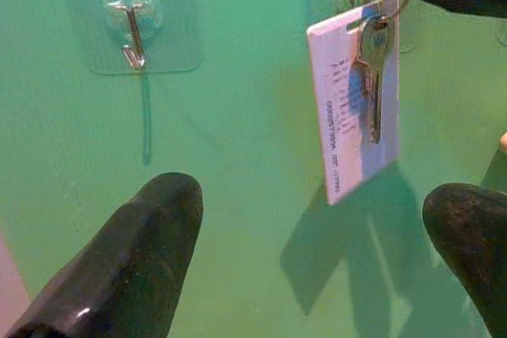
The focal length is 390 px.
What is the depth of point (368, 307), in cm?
26.1
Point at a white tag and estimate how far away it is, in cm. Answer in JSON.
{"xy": [353, 159], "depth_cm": 17.8}
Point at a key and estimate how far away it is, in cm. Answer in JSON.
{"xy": [376, 31], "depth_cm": 15.2}
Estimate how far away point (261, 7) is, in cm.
17.3
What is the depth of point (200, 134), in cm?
19.5
